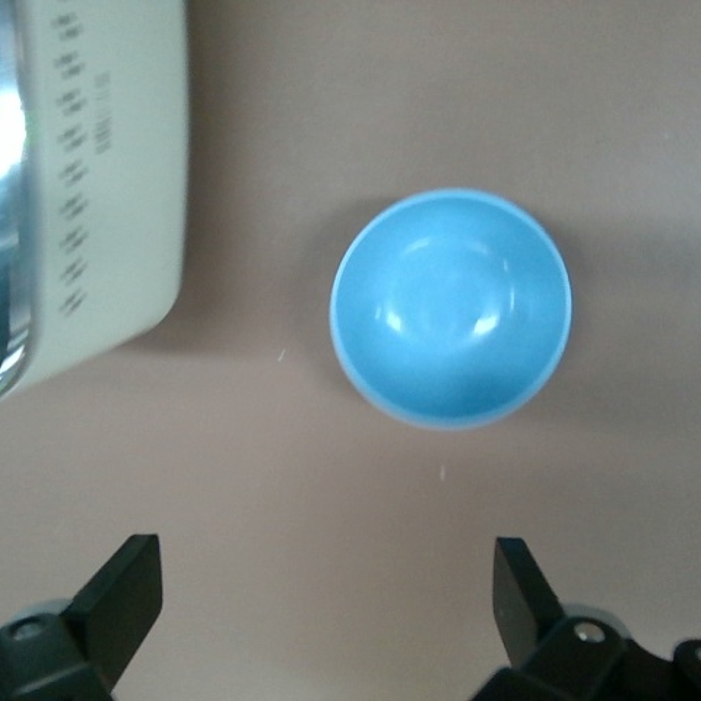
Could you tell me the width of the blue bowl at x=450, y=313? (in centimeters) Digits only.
13.7
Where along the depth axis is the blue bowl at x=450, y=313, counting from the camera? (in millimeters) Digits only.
355
